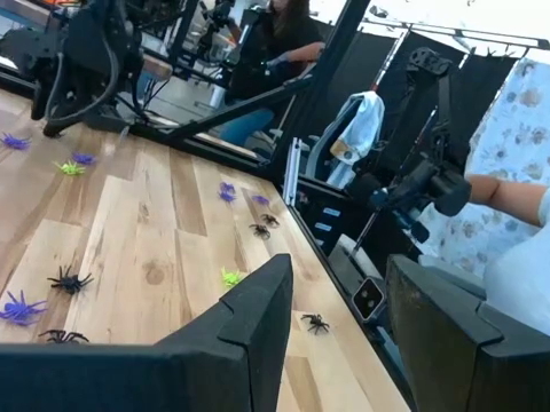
Looking through the wrist camera, the vertical separation between the gripper's forward line and the black spider seen at (67, 282) is 110 mm down.
To line the gripper up with the purple spider seen at (17, 313) in its own frame, it must move 107 mm down.
In this image, the purple spider seen at (17, 313) sits on the gripper's left.
Projected onto the approach axis, the distance from the fingertips to the black spider seen at (67, 282) comes to 177 mm.
For alignment with the black spider seen at (67, 282), the direction of travel is left.
